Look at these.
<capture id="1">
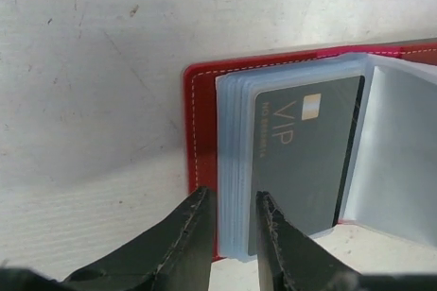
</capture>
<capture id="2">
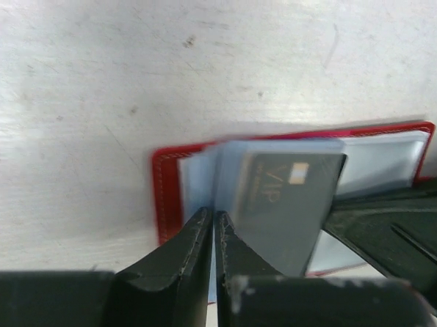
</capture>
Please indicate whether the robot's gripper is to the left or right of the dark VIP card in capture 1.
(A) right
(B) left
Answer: (B) left
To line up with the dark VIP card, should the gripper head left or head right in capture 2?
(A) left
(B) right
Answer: (B) right
